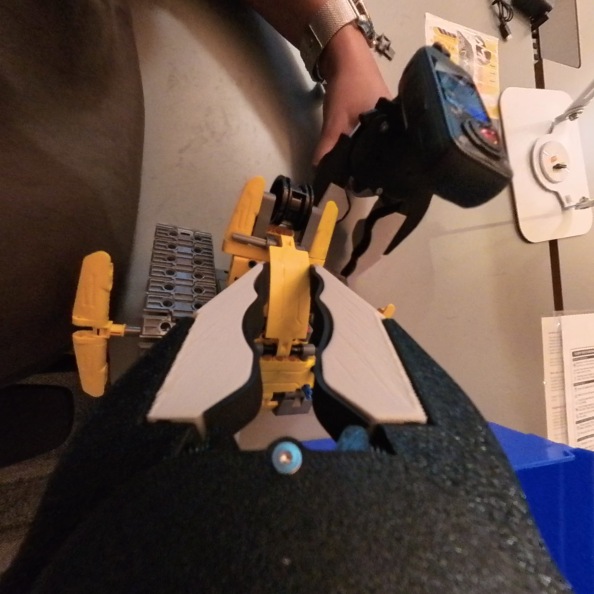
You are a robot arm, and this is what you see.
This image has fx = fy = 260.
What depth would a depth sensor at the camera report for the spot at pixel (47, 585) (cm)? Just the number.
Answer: 3.9
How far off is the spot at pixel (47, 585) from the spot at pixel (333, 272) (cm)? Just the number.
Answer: 27.4
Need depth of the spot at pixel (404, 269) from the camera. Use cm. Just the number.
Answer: 32.1
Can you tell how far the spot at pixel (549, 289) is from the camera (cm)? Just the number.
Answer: 40.0
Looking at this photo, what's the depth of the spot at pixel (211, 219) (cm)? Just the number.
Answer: 25.3
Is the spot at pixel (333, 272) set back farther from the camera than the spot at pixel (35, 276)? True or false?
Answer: true
